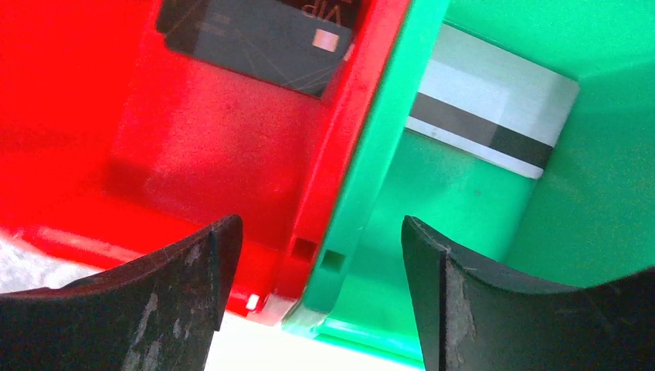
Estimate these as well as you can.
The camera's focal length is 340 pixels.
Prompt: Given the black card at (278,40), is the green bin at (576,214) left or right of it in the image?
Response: Right

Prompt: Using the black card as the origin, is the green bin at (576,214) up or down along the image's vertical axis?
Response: Down

